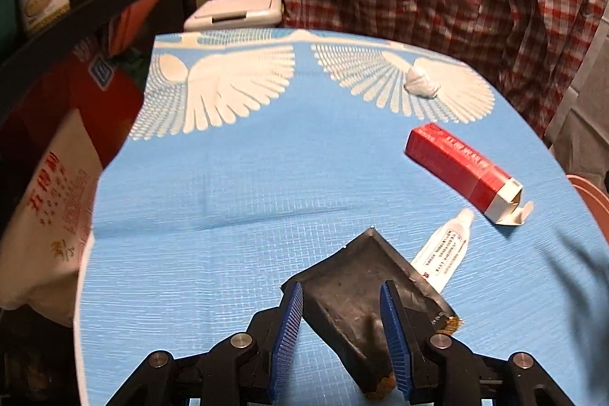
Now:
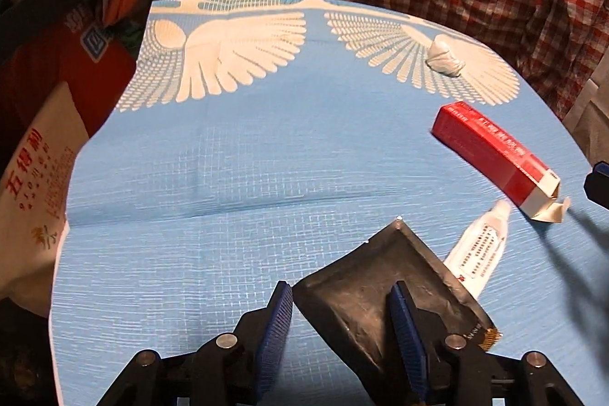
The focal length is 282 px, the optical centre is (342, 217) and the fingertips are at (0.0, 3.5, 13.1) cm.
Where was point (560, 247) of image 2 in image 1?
[524, 248]
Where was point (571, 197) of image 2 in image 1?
[536, 202]
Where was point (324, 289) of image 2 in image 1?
[309, 285]
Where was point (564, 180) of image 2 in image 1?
[533, 186]
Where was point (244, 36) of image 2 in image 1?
[240, 71]
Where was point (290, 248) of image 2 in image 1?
[282, 253]
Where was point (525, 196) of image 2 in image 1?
[487, 204]
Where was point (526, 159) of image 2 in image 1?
[488, 170]
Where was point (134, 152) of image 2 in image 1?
[151, 176]
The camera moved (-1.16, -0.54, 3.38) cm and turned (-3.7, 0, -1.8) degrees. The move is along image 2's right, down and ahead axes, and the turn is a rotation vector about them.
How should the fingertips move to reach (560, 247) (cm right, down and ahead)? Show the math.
Same point in image 1: (524, 248)
Lens distortion: too large to triangulate
Depth ≈ 16.2 cm
Right of the camera ≈ 16.2 cm
Down from the camera ≈ 2.2 cm
From the fingertips = (right, down, depth) - fingertips = (16.2, 2.2, 16.2) - (0.0, 3.5, 13.1) = (16.2, -1.3, 3.1) cm
Between the fingers? no
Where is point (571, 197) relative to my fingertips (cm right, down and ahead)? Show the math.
Same point in image 1: (536, 202)
Lens distortion: too large to triangulate
Depth ≈ 19.0 cm
Right of the camera ≈ 20.5 cm
Down from the camera ≈ -1.7 cm
From the fingertips = (right, down, depth) - fingertips = (20.5, -1.7, 19.0) - (0.0, 3.5, 13.1) = (20.5, -5.2, 5.9) cm
Between the fingers? no
